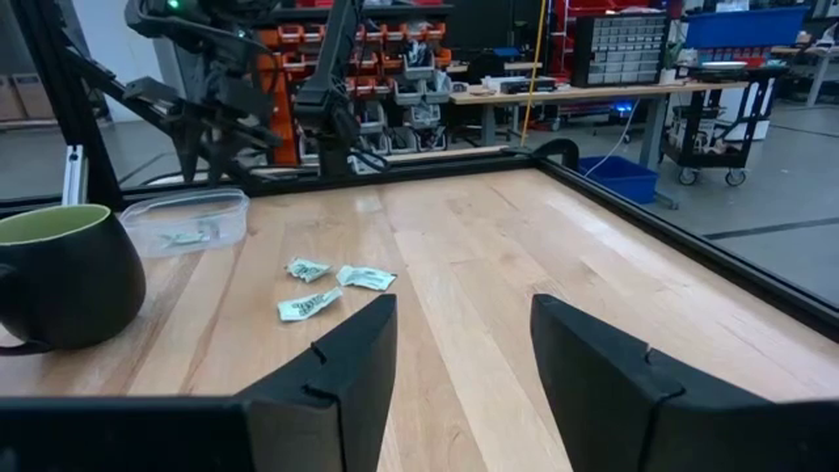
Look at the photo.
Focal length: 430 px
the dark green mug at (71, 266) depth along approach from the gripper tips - 0.198 meters
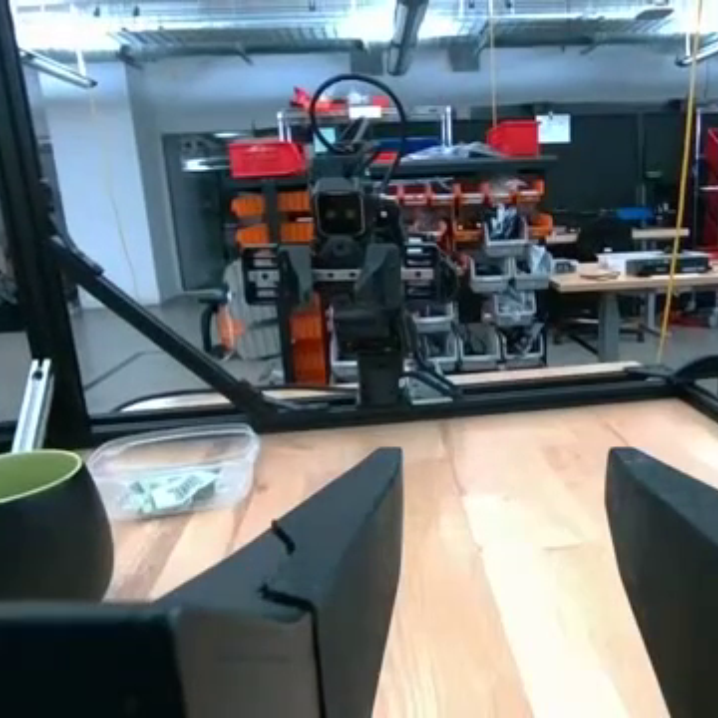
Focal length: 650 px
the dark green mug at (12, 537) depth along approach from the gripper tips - 0.207 meters
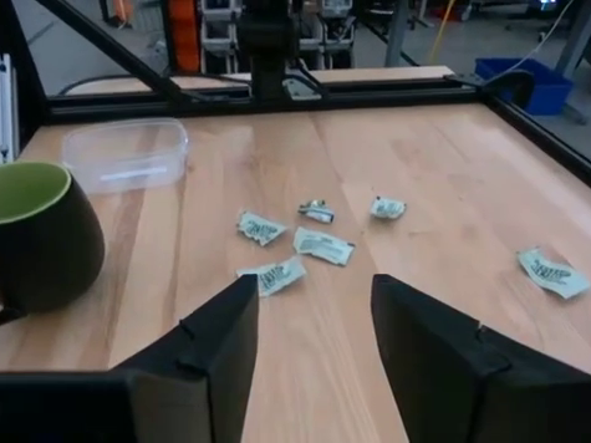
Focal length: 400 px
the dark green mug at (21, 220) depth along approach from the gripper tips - 0.162 meters
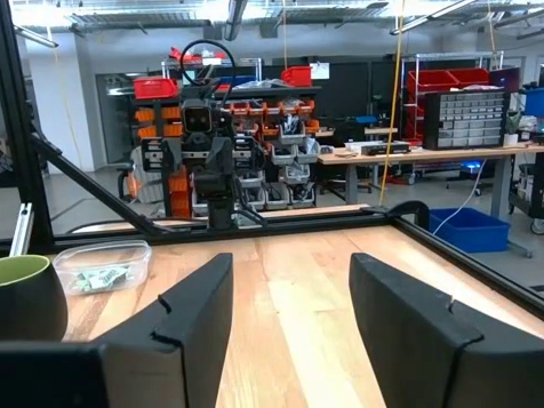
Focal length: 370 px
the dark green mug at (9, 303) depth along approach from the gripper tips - 0.207 meters
